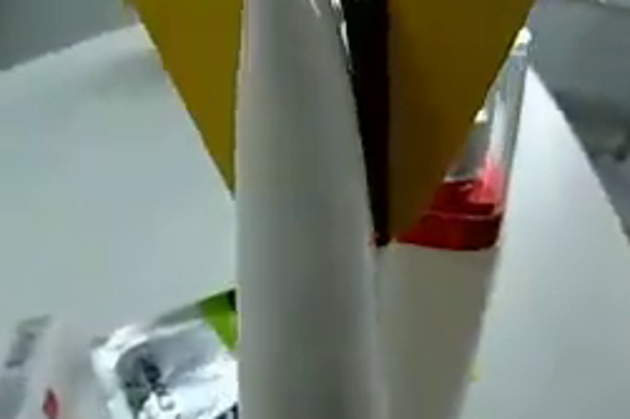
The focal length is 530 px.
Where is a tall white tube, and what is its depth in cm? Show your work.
Position in the image: (307, 294)
Endpoints: (240, 238), (370, 230)
Size in pixels = sqrt((370 - 240)^2 + (238 - 230)^2) = 130 px
Physical size ≈ 1.6 cm
Depth = focal length * physical size / size in pixels = 530 * 1.6 / 130 = 6.5 cm
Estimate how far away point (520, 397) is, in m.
0.234
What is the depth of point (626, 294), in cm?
29.5
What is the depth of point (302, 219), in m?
0.063
